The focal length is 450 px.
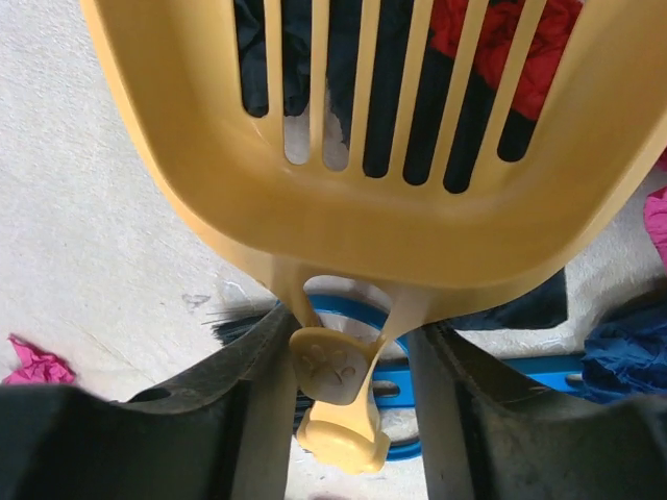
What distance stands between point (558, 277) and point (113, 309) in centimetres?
18.8

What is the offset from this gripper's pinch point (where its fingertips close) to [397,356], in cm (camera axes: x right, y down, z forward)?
(1.9, 1.5, 3.5)

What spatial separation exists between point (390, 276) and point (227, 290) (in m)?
0.096

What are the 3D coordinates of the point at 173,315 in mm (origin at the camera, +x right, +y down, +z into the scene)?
(-70, 29, 203)

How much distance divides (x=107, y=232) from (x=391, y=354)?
12.2cm

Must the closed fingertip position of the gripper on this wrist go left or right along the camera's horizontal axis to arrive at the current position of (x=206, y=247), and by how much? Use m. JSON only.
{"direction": "left", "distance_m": 0.054}

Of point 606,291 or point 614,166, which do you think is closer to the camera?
point 614,166

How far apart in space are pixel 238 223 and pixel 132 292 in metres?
0.110

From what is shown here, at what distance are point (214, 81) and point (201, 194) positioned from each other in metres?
0.028

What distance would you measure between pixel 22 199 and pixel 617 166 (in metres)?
0.200

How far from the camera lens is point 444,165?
11.1 centimetres

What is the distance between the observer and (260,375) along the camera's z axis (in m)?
0.086

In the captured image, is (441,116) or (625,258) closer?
(441,116)

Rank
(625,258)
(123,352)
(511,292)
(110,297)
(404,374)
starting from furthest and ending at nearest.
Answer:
(123,352) → (110,297) → (404,374) → (625,258) → (511,292)

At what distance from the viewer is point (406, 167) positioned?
115 millimetres

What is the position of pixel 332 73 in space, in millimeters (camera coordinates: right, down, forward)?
(0, -43, 110)

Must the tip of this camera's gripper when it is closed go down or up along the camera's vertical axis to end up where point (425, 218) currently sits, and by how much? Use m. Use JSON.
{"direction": "up", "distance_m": 0.036}

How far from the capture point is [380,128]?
0.367 feet

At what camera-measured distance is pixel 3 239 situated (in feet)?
0.656

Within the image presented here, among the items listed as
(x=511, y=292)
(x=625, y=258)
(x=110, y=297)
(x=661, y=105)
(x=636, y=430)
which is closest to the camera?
(x=636, y=430)

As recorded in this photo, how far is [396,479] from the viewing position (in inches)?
9.78

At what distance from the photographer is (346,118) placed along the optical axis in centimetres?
11.5

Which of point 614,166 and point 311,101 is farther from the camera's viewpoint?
point 311,101

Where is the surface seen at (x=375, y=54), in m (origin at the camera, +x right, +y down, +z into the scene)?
(0.010, -0.044, 0.103)

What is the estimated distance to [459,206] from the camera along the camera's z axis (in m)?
0.113

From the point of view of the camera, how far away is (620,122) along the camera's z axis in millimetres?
79

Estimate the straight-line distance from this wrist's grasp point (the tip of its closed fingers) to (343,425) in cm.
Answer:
2.8
